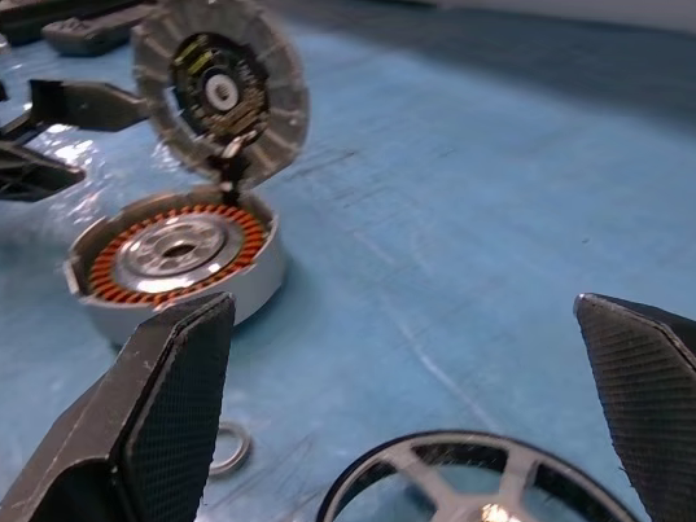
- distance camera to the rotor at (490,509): 0.13 m
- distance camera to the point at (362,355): 0.21 m
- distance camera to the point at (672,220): 0.26 m
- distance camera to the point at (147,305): 0.20 m
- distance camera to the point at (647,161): 0.31 m
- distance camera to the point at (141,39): 0.23 m
